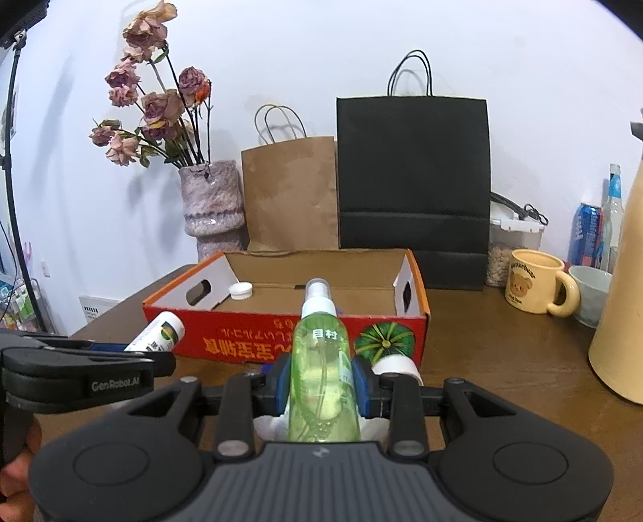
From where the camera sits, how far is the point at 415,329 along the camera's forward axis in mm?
270

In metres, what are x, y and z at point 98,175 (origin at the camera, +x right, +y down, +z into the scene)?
(-0.765, -0.392, 0.750)

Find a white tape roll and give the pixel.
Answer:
(396, 368)

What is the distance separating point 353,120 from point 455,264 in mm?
297

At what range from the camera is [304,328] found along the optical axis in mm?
154

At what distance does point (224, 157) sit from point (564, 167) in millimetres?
768

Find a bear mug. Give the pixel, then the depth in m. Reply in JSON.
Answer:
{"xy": [539, 287], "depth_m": 0.366}

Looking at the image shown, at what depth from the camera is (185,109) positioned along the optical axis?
0.443 meters

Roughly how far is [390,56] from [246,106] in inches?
13.04

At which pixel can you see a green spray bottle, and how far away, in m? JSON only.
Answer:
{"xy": [322, 361], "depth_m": 0.128}

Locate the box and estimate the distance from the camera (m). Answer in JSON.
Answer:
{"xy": [241, 341], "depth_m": 0.313}

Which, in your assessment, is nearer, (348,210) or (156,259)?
(348,210)

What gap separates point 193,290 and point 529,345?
18.96 inches

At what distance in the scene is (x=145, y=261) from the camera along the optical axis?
82.3 centimetres

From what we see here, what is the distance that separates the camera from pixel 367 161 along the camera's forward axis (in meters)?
0.456

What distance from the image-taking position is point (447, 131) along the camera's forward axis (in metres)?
0.399

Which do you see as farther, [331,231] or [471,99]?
[331,231]

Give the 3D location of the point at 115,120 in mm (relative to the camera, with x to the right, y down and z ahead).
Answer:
(-498, -408, 501)

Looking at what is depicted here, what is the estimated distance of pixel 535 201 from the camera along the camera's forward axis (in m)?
0.489

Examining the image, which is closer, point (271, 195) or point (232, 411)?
point (232, 411)

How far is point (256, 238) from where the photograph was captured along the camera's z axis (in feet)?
2.065
